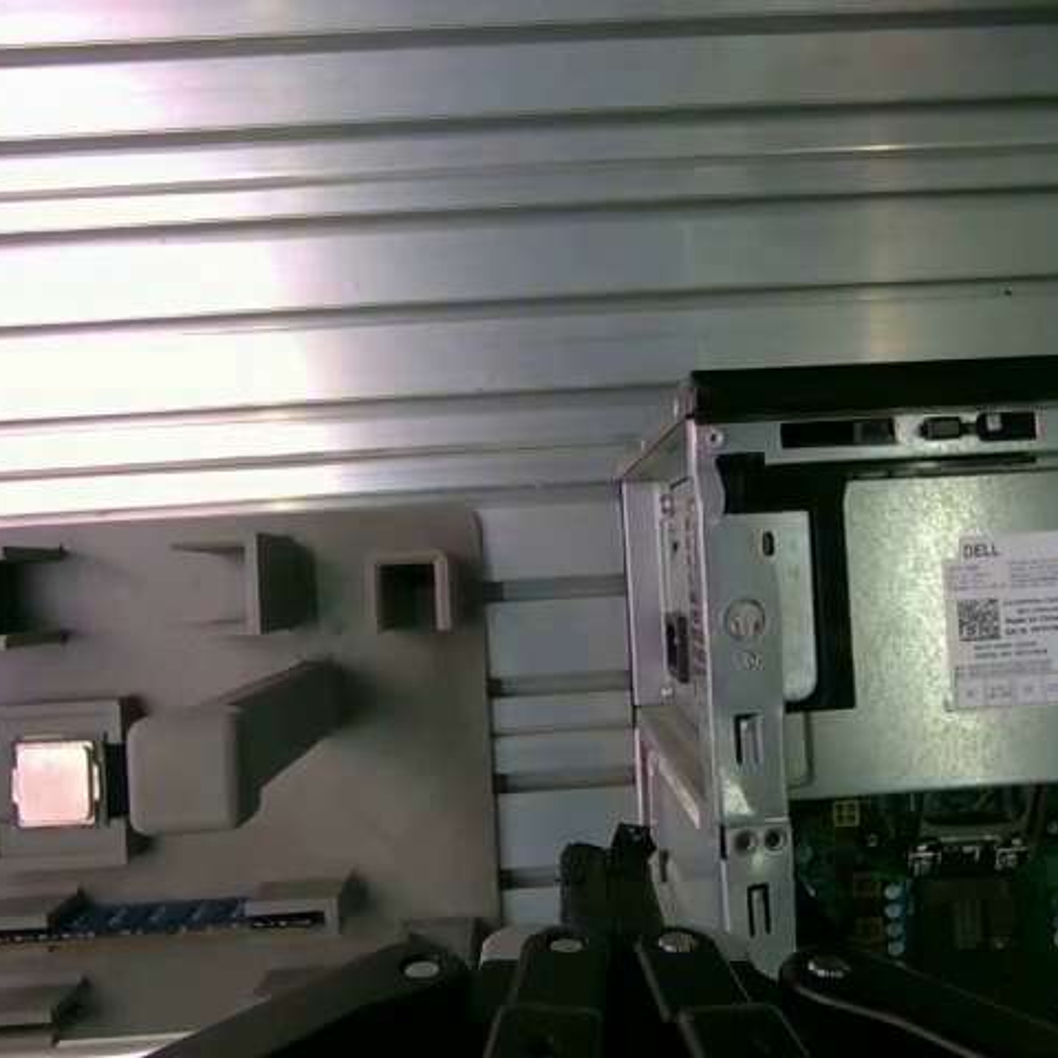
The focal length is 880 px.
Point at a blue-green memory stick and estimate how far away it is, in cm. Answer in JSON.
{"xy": [159, 913], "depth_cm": 34.4}
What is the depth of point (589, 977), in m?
0.102
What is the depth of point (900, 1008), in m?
0.098
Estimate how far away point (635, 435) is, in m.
0.371
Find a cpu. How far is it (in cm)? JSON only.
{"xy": [58, 781], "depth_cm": 34.2}
